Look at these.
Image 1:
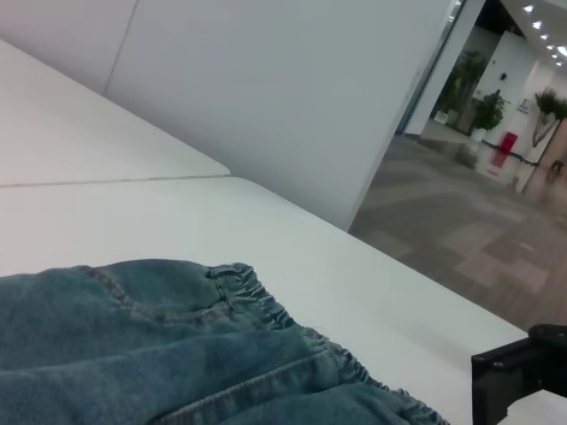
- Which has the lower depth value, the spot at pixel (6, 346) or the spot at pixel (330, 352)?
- The spot at pixel (6, 346)
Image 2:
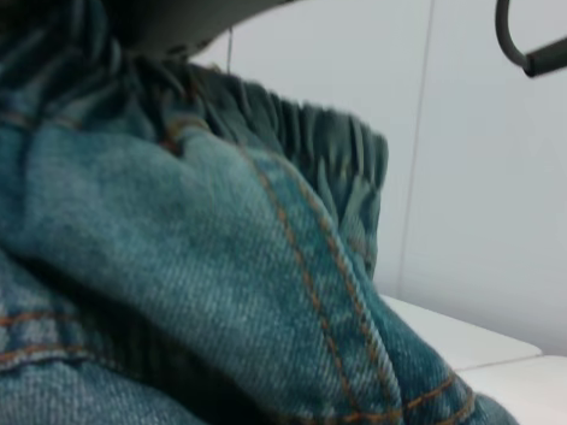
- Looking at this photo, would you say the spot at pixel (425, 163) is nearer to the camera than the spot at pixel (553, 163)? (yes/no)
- No
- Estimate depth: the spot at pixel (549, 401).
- Approximately 576 mm
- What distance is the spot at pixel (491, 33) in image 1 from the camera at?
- Approximately 5317 mm
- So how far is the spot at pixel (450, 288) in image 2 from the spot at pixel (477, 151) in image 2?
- Approximately 167 mm
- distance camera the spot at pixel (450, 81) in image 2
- Approximately 888 mm
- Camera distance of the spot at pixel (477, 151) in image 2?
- Approximately 859 mm
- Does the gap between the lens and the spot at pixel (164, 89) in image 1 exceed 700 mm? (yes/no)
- Yes
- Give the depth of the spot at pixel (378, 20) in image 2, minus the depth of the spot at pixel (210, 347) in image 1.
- 623 mm
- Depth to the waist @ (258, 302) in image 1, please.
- Approximately 467 mm
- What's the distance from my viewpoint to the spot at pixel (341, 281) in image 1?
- Approximately 647 mm
